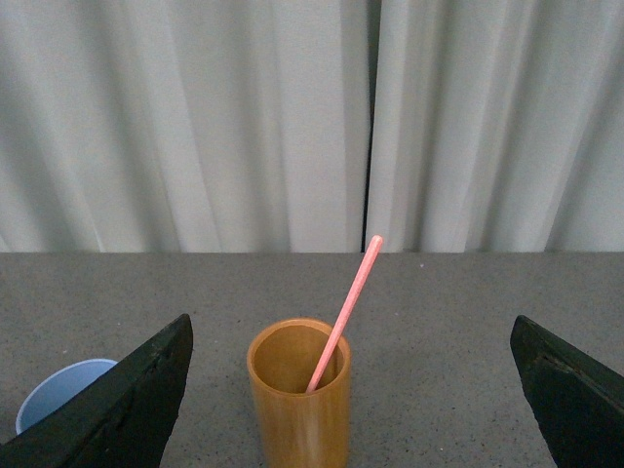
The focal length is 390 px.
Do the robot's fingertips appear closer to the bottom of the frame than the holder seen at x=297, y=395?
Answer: No.
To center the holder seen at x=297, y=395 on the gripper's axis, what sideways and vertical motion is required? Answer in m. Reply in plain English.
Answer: In the tool frame, pointing the fingers straight at the holder seen at x=297, y=395 calls for a shift of 0.019 m left and 0.163 m down.
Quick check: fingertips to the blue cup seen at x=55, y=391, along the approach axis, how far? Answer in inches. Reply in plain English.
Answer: Projected onto the approach axis, the distance from the fingertips to the blue cup seen at x=55, y=391 comes to 5.5 in.
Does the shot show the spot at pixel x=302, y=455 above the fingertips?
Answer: No.
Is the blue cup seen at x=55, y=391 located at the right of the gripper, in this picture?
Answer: no
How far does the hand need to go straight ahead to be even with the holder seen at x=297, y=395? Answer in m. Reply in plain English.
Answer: The approach-axis offset between the TCP and the holder seen at x=297, y=395 is 0.106 m.
